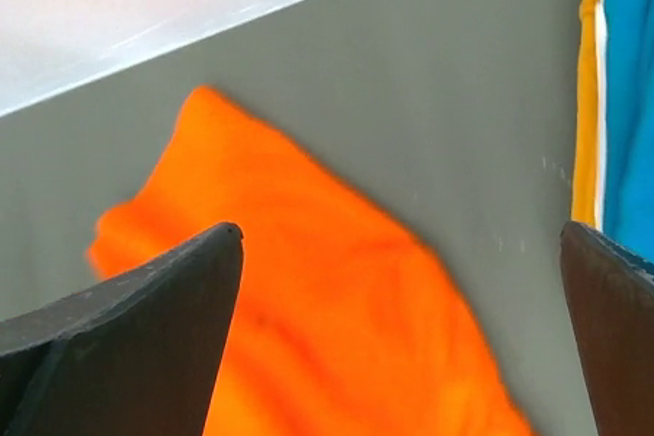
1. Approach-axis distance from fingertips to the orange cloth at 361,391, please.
around 2.2 centimeters
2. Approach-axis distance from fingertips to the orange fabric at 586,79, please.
around 15.8 centimeters
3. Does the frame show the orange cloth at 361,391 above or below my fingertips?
below
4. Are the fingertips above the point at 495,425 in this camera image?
yes
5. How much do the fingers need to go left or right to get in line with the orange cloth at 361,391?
2.5 centimeters left
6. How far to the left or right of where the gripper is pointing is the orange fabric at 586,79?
10.1 centimeters right
